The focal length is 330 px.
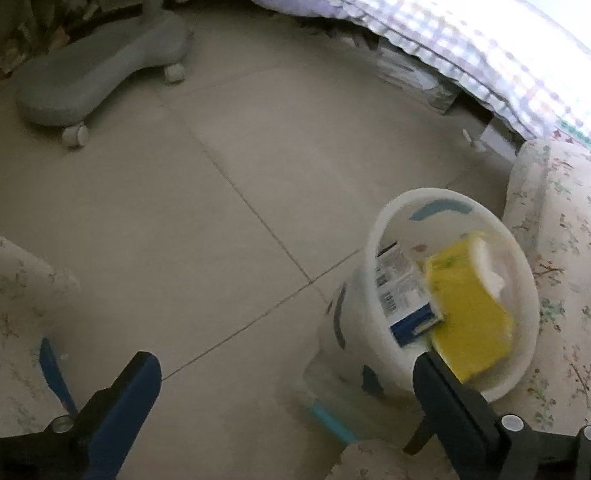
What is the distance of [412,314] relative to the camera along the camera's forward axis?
0.23 metres

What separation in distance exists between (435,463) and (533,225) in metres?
0.29

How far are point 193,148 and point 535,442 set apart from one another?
69.1 centimetres

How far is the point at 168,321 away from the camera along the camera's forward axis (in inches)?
18.30

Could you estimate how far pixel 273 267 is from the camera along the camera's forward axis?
534 millimetres

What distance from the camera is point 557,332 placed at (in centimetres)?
20.3

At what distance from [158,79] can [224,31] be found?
0.36 meters

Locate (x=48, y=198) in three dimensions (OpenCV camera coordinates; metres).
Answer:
(-0.514, -0.098, 0.537)

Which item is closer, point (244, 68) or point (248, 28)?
point (244, 68)

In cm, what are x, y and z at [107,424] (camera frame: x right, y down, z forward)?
(-4.8, 4.6, 6.3)

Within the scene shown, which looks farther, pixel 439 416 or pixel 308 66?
pixel 308 66

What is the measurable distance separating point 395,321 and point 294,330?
0.28m

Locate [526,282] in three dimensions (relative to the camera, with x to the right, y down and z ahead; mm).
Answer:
(213, 35, 244)

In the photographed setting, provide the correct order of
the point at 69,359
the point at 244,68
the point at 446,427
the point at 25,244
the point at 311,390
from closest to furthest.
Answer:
the point at 446,427
the point at 311,390
the point at 69,359
the point at 25,244
the point at 244,68

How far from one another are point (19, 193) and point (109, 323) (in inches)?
16.22

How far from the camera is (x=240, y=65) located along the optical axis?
82.2cm

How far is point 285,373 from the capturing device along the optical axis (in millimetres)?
451

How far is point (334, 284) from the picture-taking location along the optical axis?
53.4 cm

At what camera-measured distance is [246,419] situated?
40.9cm

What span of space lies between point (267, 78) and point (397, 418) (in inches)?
32.27

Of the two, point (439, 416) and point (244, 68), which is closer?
point (439, 416)

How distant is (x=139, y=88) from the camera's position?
0.73m

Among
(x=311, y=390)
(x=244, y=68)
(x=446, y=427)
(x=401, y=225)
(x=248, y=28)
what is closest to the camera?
(x=446, y=427)
